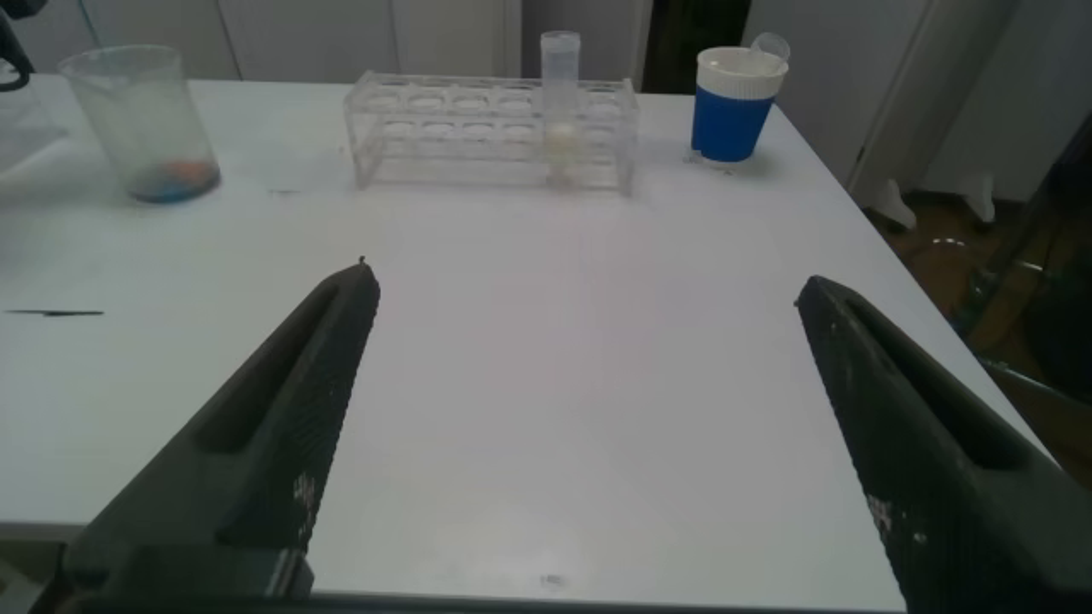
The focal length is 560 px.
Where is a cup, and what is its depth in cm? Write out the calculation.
Position in the image: (127, 79)
Endpoints: (114, 48), (167, 202)
Size in the image = √((167 − 114)² + (202 − 48)²) = 163 px
Real size ≈ 12.1 cm
Depth = focal length × real size ÷ size in the image = 560 × 12.1 ÷ 163 = 41.6 cm
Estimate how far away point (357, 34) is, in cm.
131.0
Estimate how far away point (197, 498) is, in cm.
6.9
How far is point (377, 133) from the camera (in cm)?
48.4
